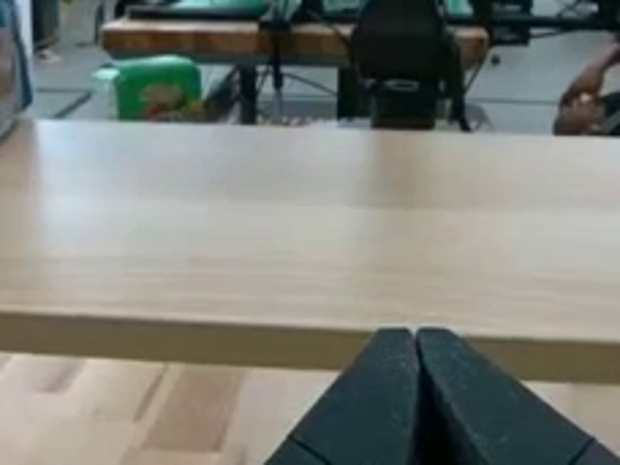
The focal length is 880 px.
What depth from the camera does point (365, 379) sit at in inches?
3.49

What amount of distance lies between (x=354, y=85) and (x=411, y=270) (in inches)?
20.92

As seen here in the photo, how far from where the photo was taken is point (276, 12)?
6.736 ft

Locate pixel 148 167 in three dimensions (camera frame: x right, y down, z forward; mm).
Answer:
(-64, -26, 351)

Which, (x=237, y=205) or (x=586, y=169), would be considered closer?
(x=237, y=205)

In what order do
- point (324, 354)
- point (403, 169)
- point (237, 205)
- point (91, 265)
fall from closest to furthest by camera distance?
point (324, 354)
point (91, 265)
point (237, 205)
point (403, 169)

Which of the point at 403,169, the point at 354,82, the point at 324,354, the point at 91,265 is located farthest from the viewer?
the point at 354,82

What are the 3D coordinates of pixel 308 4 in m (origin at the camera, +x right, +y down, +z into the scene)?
(-0.001, -0.556, 2.138)

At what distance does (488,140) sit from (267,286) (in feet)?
0.602

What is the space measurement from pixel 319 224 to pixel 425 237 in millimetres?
36

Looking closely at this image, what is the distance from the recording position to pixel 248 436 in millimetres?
436

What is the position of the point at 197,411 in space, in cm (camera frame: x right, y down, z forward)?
(-5.7, 9.2, 45.5)

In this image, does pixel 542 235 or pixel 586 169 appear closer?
pixel 542 235

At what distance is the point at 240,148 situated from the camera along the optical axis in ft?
1.241

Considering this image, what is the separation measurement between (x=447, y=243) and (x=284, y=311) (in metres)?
0.070

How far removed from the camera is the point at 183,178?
0.335 metres

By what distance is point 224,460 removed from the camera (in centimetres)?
41.7

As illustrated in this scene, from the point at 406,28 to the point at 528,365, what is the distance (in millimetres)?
512

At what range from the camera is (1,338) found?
0.764ft

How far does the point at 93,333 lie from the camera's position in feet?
0.752

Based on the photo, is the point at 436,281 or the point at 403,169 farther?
the point at 403,169

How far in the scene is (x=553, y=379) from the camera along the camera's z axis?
21.8 centimetres

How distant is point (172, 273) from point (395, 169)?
12.6 cm
